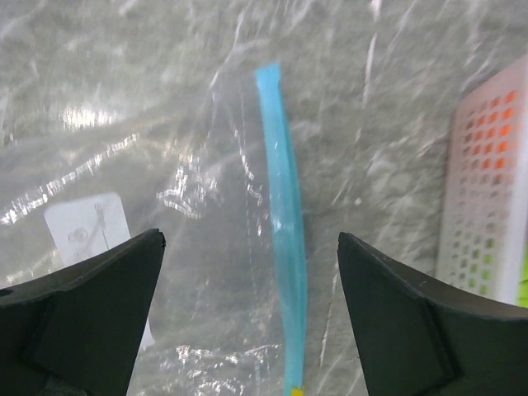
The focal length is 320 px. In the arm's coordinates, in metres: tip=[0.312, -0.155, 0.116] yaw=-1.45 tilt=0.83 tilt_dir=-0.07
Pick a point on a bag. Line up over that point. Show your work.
Bag: at (190, 256)
Spot straight below the gripper: (229, 213)
Gap right in the picture ≈ -0.030 m
Gap up in the picture ≈ -0.033 m
Picture right, in the arm's axes = (cos(yaw), sin(yaw)) = (cos(-1.45), sin(-1.45)) = (0.121, -0.993)
Picture up, in the arm's axes = (-sin(yaw), cos(yaw)) = (0.993, 0.121)
Move = gap right × picture right + gap up × picture up = -0.030 × (0.121, -0.993) + (-0.033) × (0.993, 0.121) = (-0.036, 0.026) m
New position = tip + move = (0.312, -0.155) + (-0.036, 0.026) = (0.276, -0.129) m
Distance to move = √((-0.036)² + 0.026²) = 0.044 m
Lined up to begin with (within 0.02 m)? 0.044 ≥ 0.02, so no
